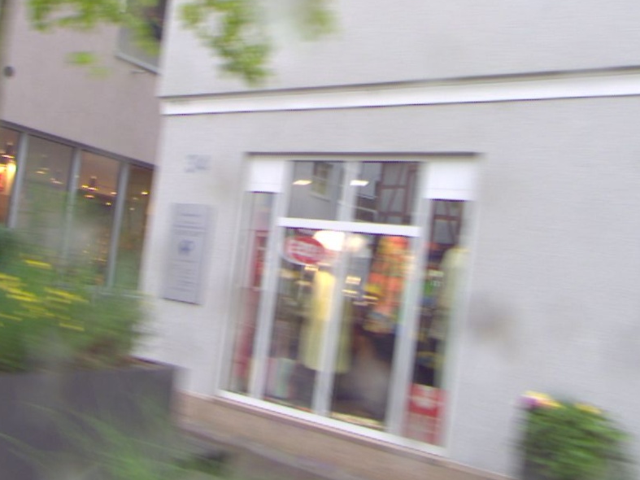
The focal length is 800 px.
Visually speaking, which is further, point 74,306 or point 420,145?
point 420,145

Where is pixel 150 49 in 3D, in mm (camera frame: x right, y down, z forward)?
(-1102, -1178, 5128)

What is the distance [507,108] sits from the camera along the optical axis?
19.2 ft

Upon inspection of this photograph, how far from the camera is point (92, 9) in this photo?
3.40 metres

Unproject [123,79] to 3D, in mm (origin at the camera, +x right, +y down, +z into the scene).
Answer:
(-3439, -2687, 13837)

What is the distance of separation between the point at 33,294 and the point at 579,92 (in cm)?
395

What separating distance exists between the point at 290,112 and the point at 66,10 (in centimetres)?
372

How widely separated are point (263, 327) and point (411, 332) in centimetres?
148

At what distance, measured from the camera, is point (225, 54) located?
179 inches

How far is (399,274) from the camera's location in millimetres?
6764

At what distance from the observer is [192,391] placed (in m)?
7.32

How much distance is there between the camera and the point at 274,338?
7.96 meters

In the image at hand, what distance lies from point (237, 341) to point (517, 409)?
2843 millimetres

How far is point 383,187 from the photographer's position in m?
10.8

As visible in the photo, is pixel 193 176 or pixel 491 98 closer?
pixel 491 98

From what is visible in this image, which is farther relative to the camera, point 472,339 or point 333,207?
point 333,207

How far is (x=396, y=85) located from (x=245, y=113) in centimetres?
163

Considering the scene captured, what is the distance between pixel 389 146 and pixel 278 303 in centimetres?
228

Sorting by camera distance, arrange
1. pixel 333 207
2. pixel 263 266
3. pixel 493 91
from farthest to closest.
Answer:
pixel 333 207
pixel 263 266
pixel 493 91

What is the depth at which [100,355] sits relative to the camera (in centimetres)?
365

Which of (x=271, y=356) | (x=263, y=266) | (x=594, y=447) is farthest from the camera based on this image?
(x=263, y=266)

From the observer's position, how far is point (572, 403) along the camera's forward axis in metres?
5.02

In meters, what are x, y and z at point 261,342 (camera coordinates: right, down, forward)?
(-0.53, 0.87, 6.98)
